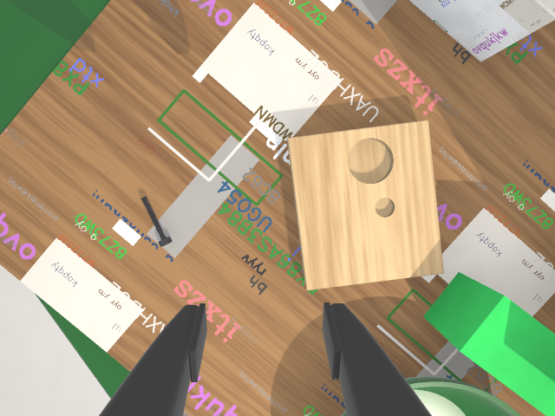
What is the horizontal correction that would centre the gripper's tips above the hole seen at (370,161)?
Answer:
Approximately 7.7cm.
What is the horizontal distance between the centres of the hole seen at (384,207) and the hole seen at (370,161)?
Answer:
Approximately 2.7cm.
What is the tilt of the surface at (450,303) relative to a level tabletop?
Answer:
Approximately 90°.
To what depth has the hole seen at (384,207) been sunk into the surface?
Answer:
Approximately 0.5cm.
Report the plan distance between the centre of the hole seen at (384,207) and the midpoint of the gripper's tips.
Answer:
Approximately 6.9cm.
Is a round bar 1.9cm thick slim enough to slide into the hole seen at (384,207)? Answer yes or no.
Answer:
No.
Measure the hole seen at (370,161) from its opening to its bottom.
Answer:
Approximately 0.7cm.
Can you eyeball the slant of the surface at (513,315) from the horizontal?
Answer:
Approximately 0°.
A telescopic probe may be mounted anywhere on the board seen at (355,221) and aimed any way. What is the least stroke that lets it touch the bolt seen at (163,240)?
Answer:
Approximately 7.5cm.
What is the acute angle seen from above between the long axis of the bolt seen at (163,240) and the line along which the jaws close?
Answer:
Approximately 65°.
